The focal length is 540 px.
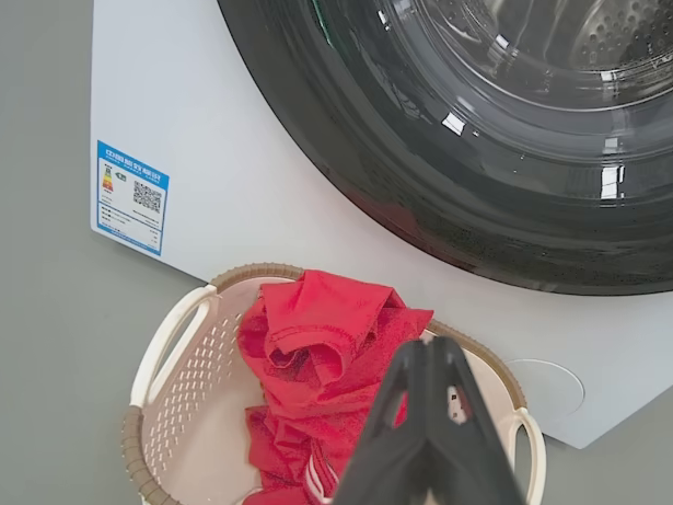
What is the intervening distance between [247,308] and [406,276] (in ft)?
0.44

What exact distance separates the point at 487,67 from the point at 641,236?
0.520ft

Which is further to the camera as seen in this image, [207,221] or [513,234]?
[207,221]

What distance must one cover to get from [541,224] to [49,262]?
17.72 inches

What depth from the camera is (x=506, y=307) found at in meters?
0.46

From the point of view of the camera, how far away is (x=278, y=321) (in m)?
0.39

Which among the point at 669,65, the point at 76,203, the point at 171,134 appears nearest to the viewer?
the point at 669,65

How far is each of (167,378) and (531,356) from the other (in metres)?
0.32

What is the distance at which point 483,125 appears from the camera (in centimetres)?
36.1

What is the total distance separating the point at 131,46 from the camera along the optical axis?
40.7cm

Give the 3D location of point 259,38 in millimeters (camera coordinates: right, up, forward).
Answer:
(-45, 131, 341)

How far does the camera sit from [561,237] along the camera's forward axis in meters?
0.36

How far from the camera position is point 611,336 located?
0.44 meters

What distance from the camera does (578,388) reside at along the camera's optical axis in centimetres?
49.8

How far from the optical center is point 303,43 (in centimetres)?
33.3

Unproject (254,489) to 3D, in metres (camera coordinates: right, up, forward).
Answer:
(-0.065, -0.193, 0.452)

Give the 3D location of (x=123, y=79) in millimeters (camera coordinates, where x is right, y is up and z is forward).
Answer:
(-155, 128, 429)

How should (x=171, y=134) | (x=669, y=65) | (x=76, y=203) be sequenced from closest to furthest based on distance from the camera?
1. (x=669, y=65)
2. (x=171, y=134)
3. (x=76, y=203)

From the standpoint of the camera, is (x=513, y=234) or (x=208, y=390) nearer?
(x=513, y=234)

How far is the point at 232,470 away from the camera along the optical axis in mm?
461

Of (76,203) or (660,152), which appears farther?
(76,203)

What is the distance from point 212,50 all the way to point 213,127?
6.1 centimetres

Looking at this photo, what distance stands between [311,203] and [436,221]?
4.57 inches
